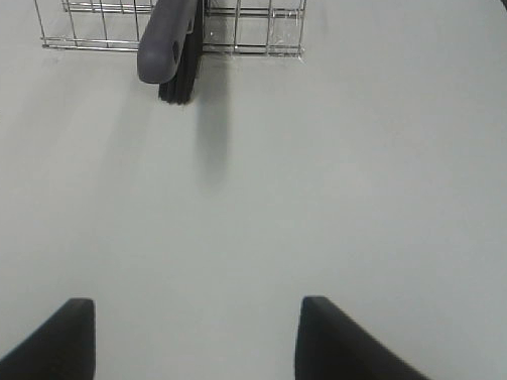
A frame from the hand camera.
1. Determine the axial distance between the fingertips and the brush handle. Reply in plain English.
Something like 29.7 cm.
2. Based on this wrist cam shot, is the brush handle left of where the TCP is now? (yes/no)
Yes
